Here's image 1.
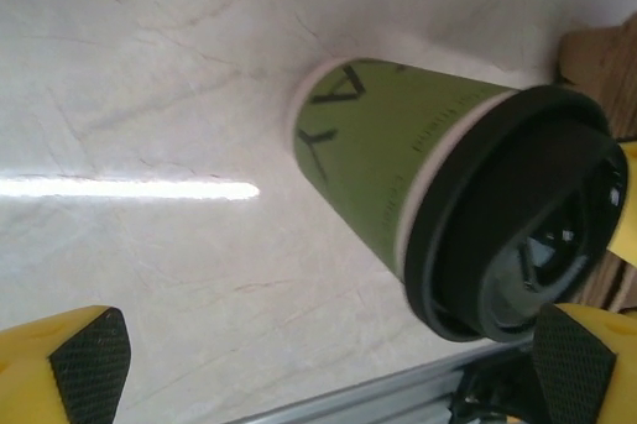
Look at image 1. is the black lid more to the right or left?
right
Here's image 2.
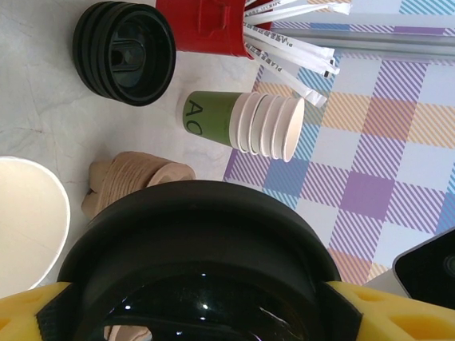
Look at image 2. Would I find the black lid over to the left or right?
left
